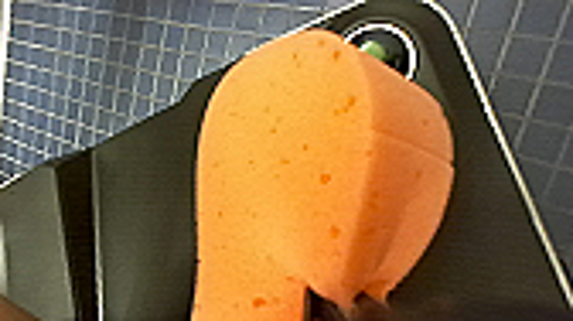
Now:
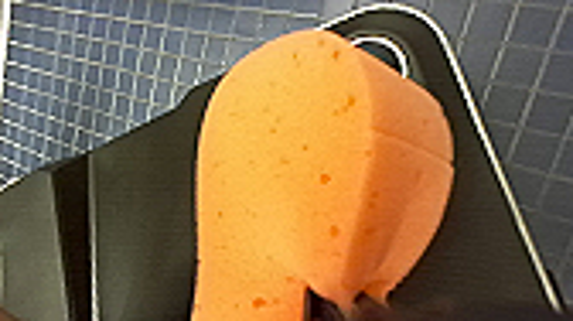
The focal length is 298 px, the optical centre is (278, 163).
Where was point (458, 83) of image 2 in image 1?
[469, 73]
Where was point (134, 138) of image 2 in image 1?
[135, 134]
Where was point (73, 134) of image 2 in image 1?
[74, 131]
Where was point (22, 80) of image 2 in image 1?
[20, 76]
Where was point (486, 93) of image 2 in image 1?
[492, 83]
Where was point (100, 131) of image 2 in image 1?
[102, 128]
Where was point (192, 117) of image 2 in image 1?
[194, 114]
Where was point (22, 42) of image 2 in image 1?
[20, 39]
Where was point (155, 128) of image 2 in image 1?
[155, 124]
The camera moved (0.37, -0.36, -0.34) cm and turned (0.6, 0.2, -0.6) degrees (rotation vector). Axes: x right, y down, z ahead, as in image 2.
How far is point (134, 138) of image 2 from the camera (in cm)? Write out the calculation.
Same point in image 1: (135, 134)
Lens distortion: small
With the camera's turn undone = (135, 134) rotated by (-0.6, -0.2, 0.6) degrees = (134, 136)
Disparity in y = 136 − 138 = -2 px, too small to triangulate
Depth ≈ 36.5 cm
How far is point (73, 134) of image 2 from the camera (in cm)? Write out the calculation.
Same point in image 1: (74, 131)
Lens distortion: small
With the camera's turn undone = (74, 131) rotated by (-0.6, -0.2, 0.6) degrees = (73, 132)
Disparity in y = 132 − 134 = -2 px, too small to triangulate
Depth ≈ 71.3 cm
